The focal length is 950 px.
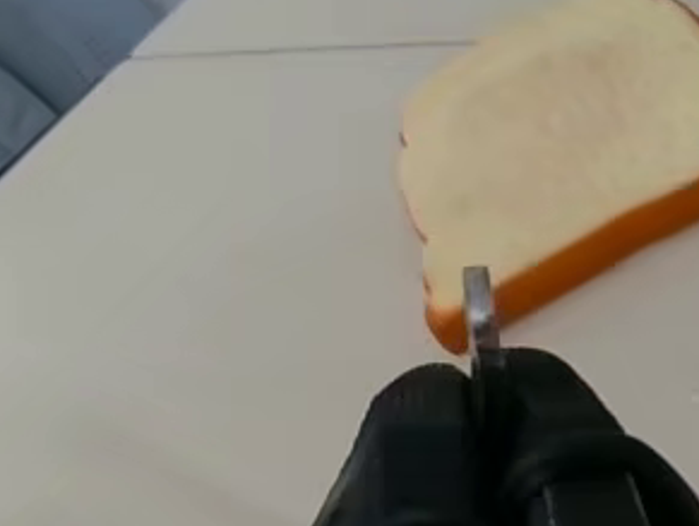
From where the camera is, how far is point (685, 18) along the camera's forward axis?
0.299 metres

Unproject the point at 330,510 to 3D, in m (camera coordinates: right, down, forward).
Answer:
(-0.001, 0.019, 0.073)

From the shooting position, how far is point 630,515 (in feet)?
0.216

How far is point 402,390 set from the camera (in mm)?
88

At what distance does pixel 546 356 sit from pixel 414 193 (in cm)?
22.6

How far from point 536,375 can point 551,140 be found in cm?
21.5

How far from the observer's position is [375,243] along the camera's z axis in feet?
1.087

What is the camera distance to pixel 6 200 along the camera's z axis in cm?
62.6

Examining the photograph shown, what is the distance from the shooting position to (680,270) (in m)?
0.240

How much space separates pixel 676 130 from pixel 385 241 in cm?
10.7

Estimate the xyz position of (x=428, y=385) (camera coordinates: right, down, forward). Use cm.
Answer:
(0.7, 1.1, 8.7)

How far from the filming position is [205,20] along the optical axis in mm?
657

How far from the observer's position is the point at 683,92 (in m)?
0.270

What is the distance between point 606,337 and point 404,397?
16.4cm

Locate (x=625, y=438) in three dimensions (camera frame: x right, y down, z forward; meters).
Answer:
(0.021, 0.013, 0.072)

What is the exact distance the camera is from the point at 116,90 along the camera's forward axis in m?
0.657
